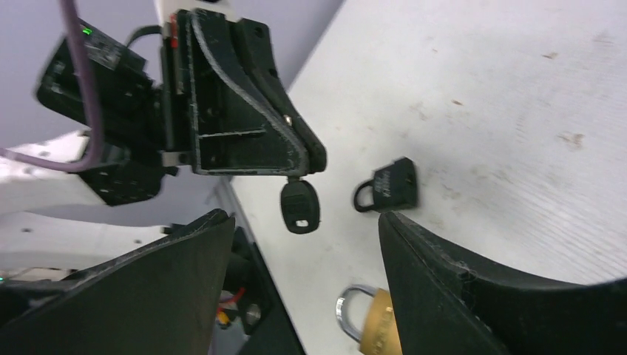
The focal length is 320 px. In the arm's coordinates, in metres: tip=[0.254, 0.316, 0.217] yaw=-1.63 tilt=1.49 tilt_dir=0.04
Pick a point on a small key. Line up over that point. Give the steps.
Small key: pixel (299, 196)
Going straight down, the gripper lands at: (490, 290)
Offset right in the picture ≈ -0.009 m
Offset up in the picture ≈ 0.016 m
Picture right, in the arm's axes = (cos(yaw), sin(yaw)) = (cos(-1.63), sin(-1.63)) = (-0.059, -0.998)
Picture up, in the arm's axes = (-sin(yaw), cos(yaw)) = (0.998, -0.059)
Move = offset right × picture right + offset up × picture up = -0.009 × (-0.059, -0.998) + 0.016 × (0.998, -0.059) = (0.016, 0.008) m
Goal = tip + move = (0.254, 0.316) + (0.016, 0.008) = (0.270, 0.324) m
Distance to move = √(0.016² + 0.008²) = 0.018 m
Lined up before moving (within 0.02 m)? 0.018 < 0.02, so yes
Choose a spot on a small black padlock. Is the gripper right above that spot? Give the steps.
Small black padlock: pixel (392, 184)
Going straight down, the gripper lands at: (490, 290)
Offset right in the picture ≈ -0.059 m
Offset up in the picture ≈ 0.122 m
Picture right, in the arm's axes = (cos(yaw), sin(yaw)) = (cos(-1.63), sin(-1.63)) = (-0.059, -0.998)
Picture up, in the arm's axes = (-sin(yaw), cos(yaw)) = (0.998, -0.059)
Move = offset right × picture right + offset up × picture up = -0.059 × (-0.059, -0.998) + 0.122 × (0.998, -0.059) = (0.125, 0.052) m
Goal = tip + move = (0.254, 0.316) + (0.125, 0.052) = (0.379, 0.368) m
Distance to move = √(0.125² + 0.052²) = 0.135 m
Lined up (within 0.02 m)? 0.135 ≥ 0.02, so no
